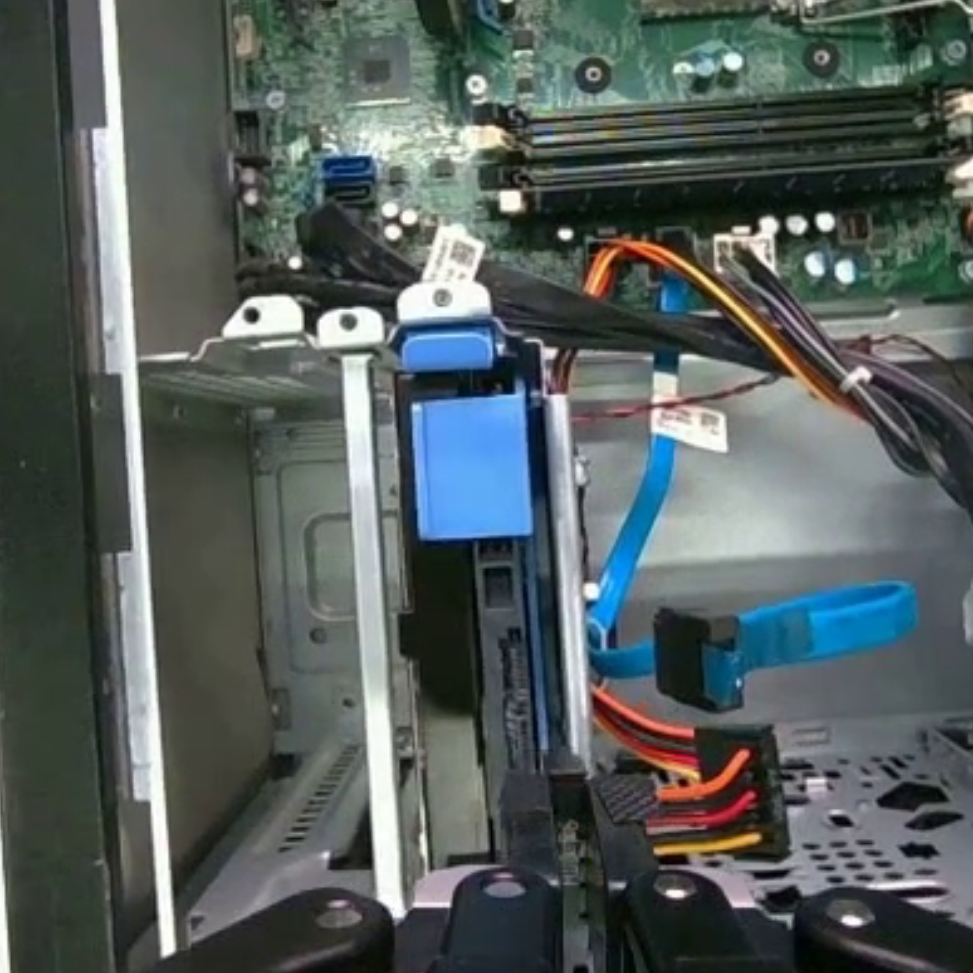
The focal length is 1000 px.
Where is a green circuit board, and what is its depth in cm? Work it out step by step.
Pixel: (343, 74)
Endpoints: (235, 62), (971, 62)
Apparent size = 971 − 235 = 736 px
True size ≈ 24.4 cm
Depth = focal length × true size / apparent size = 1000 × 24.4 / 736 = 33.2 cm
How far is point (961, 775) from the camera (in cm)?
29.7
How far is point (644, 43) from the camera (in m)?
0.33
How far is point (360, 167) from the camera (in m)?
0.33
